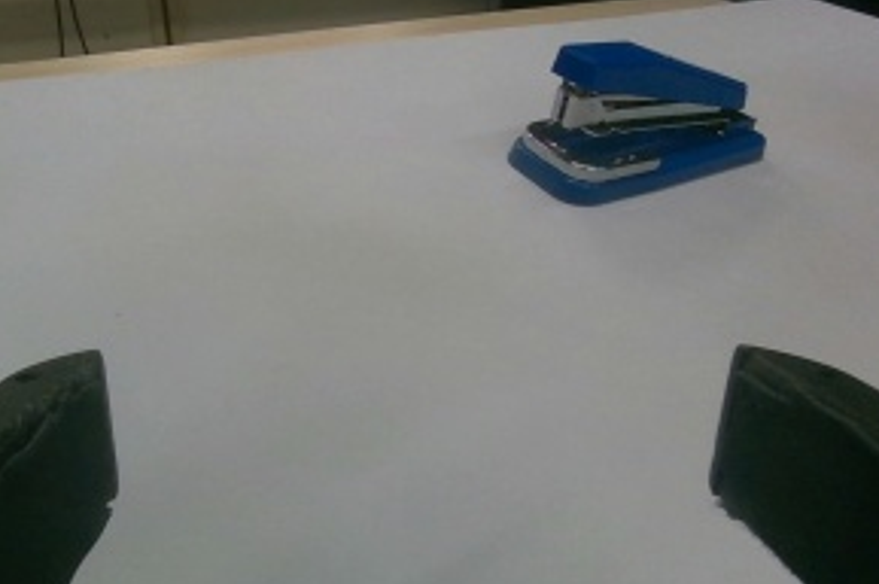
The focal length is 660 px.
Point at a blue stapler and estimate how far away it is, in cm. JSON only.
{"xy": [649, 129], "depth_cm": 30.8}
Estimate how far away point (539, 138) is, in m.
0.309
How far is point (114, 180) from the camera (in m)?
0.293
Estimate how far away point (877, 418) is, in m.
0.072
